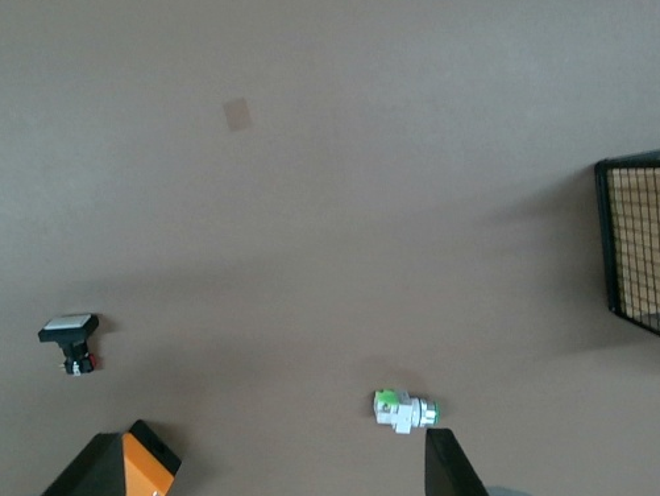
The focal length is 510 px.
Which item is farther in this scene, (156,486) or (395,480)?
(395,480)

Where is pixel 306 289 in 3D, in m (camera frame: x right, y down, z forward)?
(-0.025, 0.043, 0.535)

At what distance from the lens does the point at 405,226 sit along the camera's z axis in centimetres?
52.6

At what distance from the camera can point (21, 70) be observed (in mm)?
500

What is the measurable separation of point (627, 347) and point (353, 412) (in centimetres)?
29.7

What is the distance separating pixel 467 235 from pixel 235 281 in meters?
0.24

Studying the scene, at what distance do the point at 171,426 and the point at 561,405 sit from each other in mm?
426

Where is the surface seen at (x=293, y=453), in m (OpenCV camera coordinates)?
(-0.041, 0.227, 0.563)

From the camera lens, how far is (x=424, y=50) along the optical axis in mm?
500

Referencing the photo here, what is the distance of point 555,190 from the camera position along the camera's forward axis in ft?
1.71

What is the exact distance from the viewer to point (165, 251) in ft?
1.74

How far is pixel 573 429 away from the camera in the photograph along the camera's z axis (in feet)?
1.83

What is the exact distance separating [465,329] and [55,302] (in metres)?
0.44

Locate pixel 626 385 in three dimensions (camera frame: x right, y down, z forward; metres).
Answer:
(0.315, 0.147, 0.552)

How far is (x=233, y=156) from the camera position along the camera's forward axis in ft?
1.69

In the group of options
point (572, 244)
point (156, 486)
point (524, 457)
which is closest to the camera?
point (156, 486)

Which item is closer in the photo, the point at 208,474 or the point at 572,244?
the point at 572,244

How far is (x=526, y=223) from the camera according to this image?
0.53 m

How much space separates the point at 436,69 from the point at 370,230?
170mm

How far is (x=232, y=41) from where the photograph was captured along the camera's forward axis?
0.50 m

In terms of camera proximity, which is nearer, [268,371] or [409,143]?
[409,143]

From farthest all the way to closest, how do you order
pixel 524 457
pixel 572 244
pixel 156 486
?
1. pixel 524 457
2. pixel 572 244
3. pixel 156 486

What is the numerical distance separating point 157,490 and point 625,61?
0.62 m
